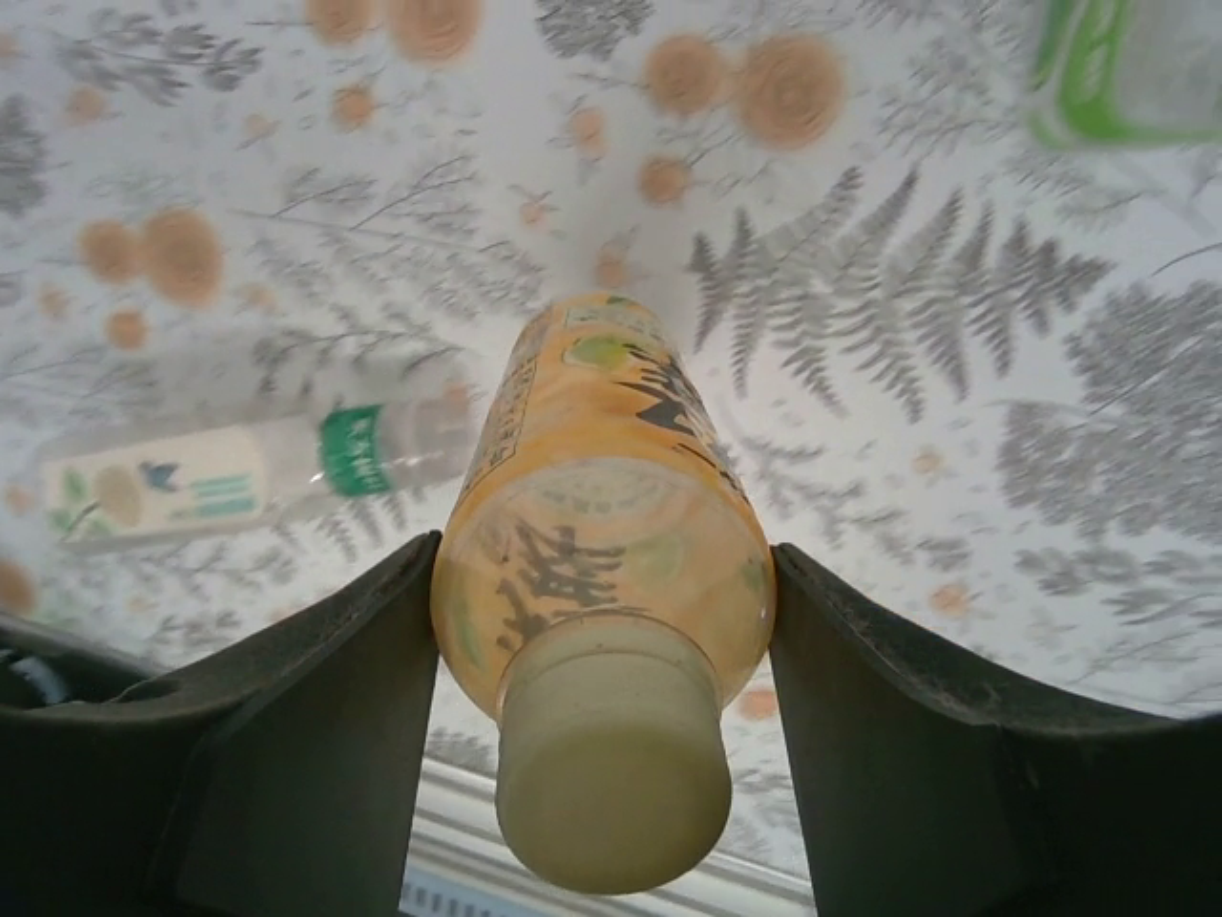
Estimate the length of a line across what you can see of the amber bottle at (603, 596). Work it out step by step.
Physical size ≈ 5.8 cm
Endpoints: (442, 651), (765, 541)
Size in pixels = √((765 − 442)² + (651 − 541)²) = 341 px
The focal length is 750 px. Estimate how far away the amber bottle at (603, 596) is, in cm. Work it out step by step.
Distance from the camera = focal length × physical size ÷ size in pixels = 750 × 5.8 ÷ 341 = 12.8 cm
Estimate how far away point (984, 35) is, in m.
0.264
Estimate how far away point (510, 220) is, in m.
0.323
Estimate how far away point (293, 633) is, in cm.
9.3
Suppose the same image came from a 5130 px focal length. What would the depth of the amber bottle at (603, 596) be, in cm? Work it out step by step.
Distance from the camera = focal length × physical size ÷ size in pixels = 5130 × 5.8 ÷ 341 = 87.3 cm
